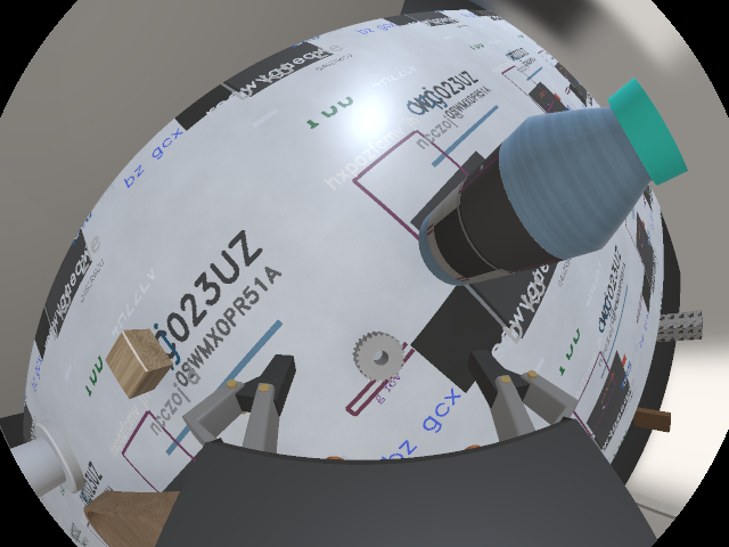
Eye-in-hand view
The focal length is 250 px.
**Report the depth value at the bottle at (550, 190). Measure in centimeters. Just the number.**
5.4

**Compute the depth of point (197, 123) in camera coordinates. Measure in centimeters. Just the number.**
14.5

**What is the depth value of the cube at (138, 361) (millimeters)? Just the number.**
88

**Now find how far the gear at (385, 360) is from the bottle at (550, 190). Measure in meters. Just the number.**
0.111

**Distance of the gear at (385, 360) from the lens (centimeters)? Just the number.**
12.8

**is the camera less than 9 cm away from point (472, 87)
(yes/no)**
No.

